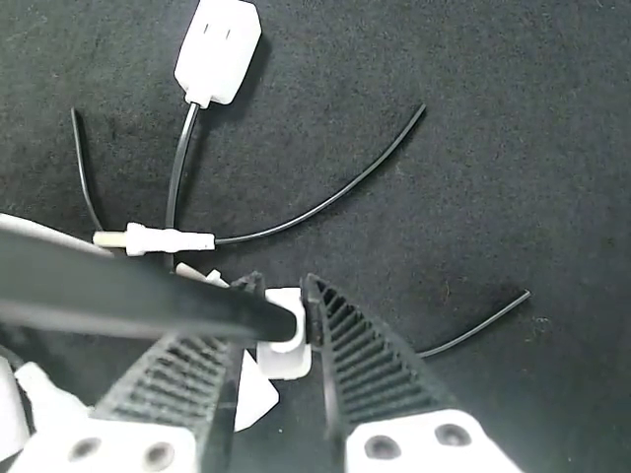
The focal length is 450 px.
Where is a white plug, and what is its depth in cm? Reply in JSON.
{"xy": [224, 30], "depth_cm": 21.9}
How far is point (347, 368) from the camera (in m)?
0.094
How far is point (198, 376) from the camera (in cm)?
9.2
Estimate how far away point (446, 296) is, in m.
0.209
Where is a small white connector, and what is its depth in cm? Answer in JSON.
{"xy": [141, 240], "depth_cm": 20.7}
